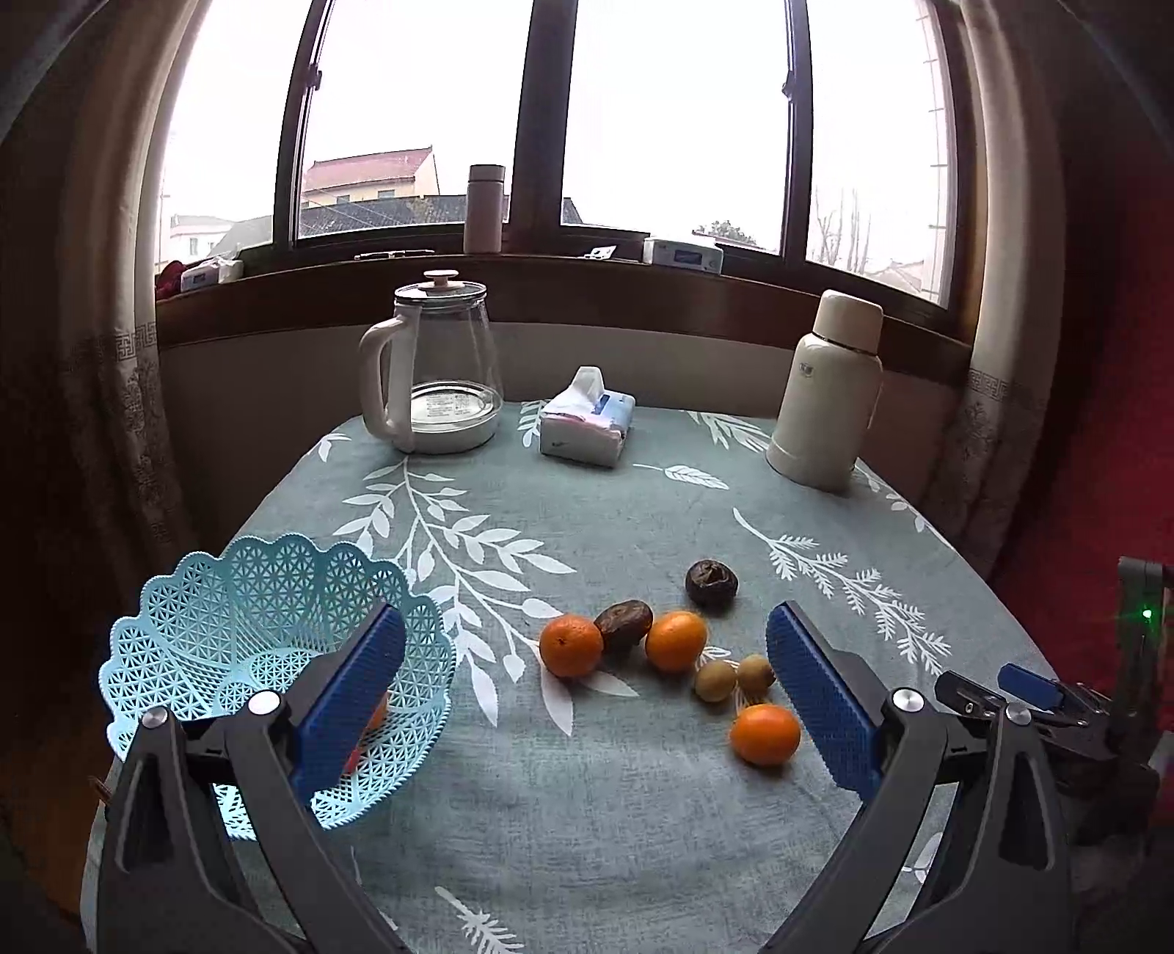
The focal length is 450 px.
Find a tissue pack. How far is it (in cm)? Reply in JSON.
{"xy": [585, 422], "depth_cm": 50.7}
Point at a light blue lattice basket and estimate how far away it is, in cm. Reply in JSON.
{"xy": [234, 624], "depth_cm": 22.9}
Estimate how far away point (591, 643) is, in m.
0.26
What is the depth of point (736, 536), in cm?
41.7
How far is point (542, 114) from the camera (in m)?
0.66
